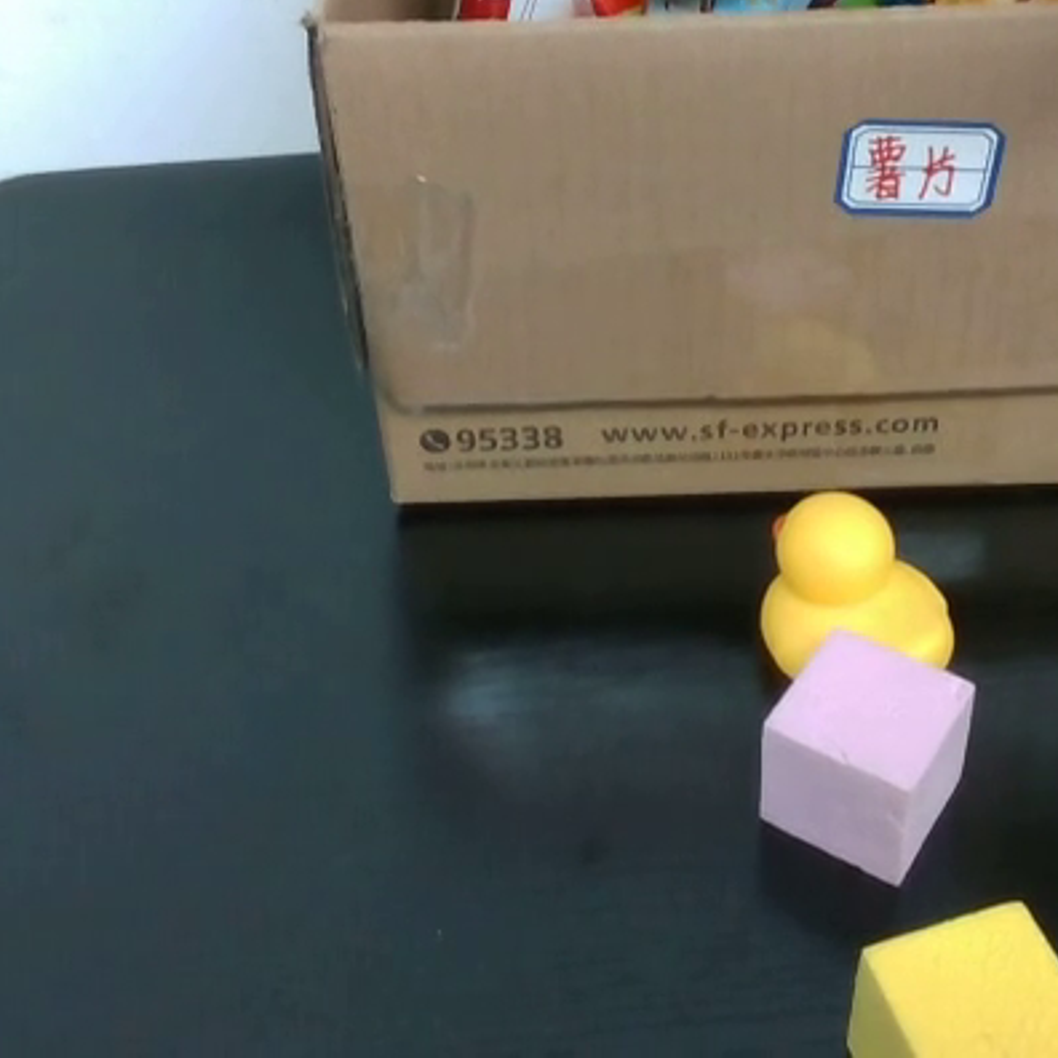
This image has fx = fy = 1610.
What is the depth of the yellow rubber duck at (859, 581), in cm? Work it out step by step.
Physical span ≈ 4.0 cm
Endpoints: (770, 587), (922, 577)
Span in pixels = √((922 − 770)² + (587 − 577)²) = 152 px
Distance from the camera = focal length × physical span ÷ span in pixels = 1610 × 4.0 ÷ 152 = 42.4 cm
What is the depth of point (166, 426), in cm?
52.3
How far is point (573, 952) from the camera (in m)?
0.368
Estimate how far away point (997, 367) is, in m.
0.449
